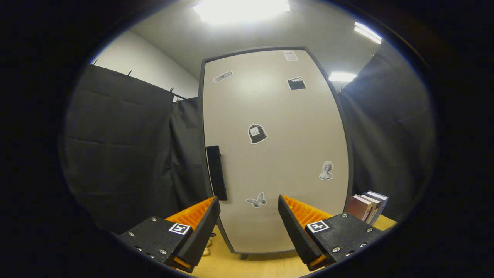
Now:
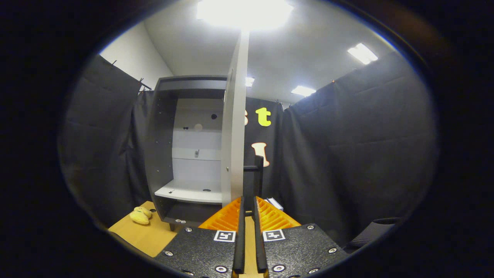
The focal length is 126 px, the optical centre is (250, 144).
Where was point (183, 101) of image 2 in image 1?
hidden
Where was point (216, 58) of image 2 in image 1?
hidden
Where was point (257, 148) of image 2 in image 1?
hidden
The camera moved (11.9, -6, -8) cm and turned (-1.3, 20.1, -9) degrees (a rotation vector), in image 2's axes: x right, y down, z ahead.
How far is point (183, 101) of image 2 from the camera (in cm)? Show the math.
Same point in image 1: hidden, so can't triangulate
Depth by eye ≈ 73.3 cm
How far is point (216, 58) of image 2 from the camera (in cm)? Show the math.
Same point in image 1: hidden, so can't triangulate
Depth by eye ≈ 193.7 cm
